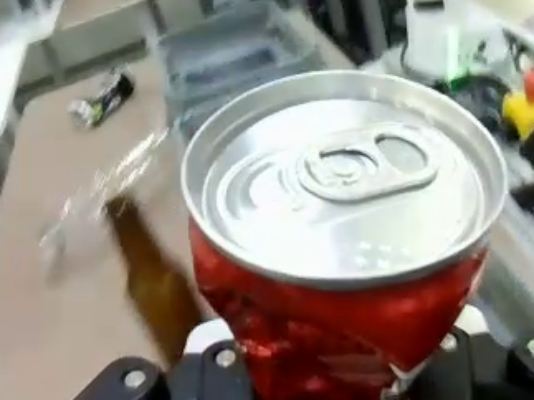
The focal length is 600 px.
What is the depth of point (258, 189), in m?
0.093
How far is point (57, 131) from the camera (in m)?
0.969
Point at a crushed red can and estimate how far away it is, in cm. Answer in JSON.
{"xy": [346, 192], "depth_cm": 8.9}
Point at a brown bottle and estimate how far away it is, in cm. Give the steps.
Pixel: (162, 295)
Edges: (127, 290), (176, 264)
Apparent span = √((176 - 127)² + (290 - 264)²) = 55 px
Actual span ≈ 4.3 cm
Distance = focal length · actual span / apparent span = 600 · 4.3 / 55 = 46.9 cm
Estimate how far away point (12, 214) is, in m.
0.792
